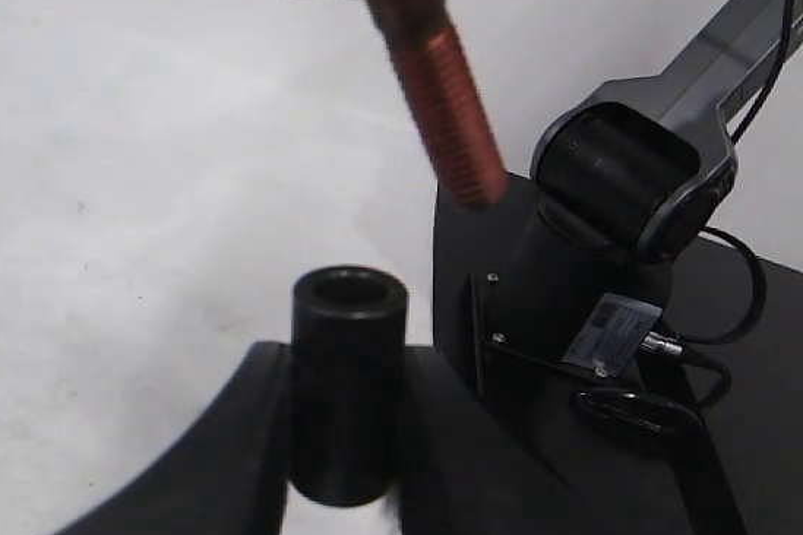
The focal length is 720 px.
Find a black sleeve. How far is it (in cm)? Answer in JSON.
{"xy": [350, 383], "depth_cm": 10.5}
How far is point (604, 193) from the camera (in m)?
0.408
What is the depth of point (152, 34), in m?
0.739
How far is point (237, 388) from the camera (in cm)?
9.9
